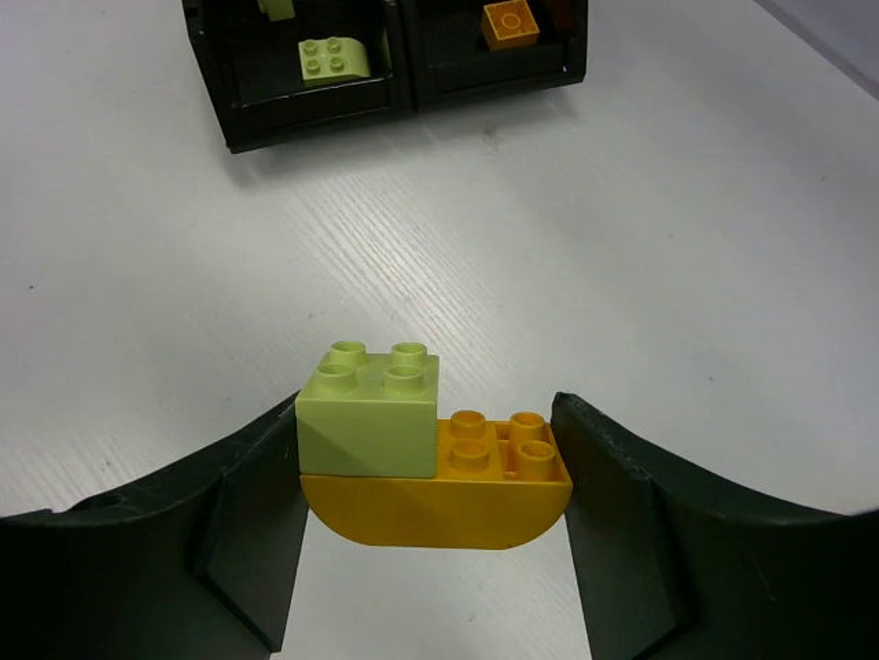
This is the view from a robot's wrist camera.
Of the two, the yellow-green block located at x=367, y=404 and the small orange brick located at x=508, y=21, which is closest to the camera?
the yellow-green block
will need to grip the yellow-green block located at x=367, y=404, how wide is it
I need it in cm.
roughly 3.1 centimeters
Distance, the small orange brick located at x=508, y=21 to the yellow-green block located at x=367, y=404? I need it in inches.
roughly 14.2 inches
